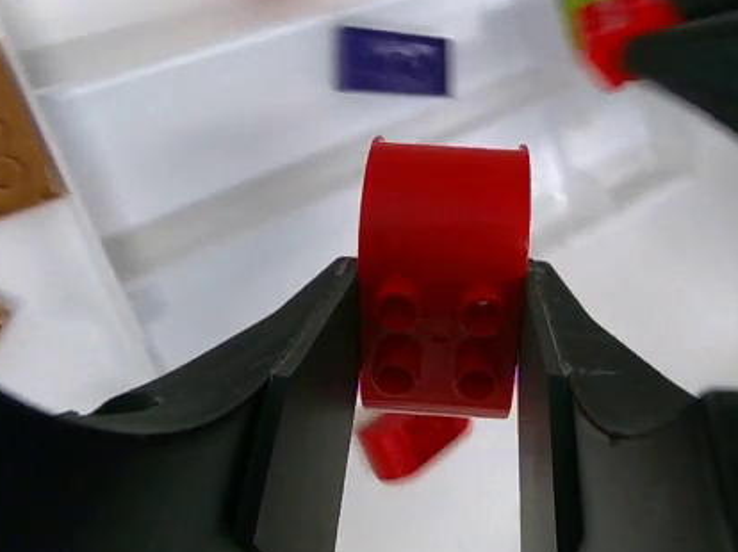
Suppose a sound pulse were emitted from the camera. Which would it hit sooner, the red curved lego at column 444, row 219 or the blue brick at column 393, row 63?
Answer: the red curved lego
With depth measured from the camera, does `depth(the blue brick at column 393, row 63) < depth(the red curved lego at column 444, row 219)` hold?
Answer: no
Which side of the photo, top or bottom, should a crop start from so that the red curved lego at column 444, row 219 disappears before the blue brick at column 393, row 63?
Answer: bottom
